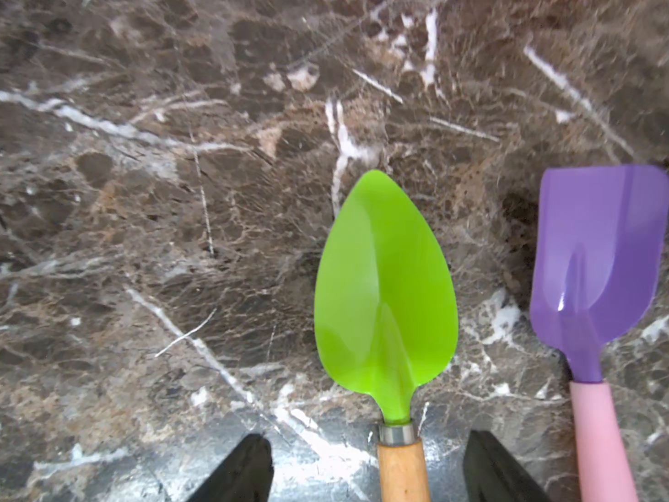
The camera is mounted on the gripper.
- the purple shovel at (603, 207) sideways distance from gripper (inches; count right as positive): 4
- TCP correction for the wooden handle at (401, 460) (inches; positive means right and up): (1, -2)
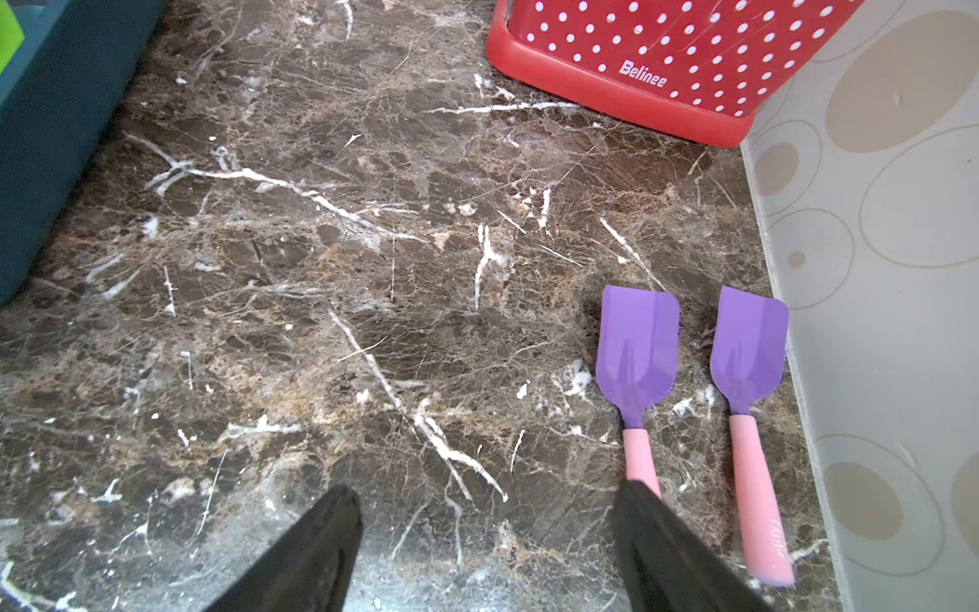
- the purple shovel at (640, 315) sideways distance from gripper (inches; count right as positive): 5
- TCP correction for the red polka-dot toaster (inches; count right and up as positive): (6, 5)
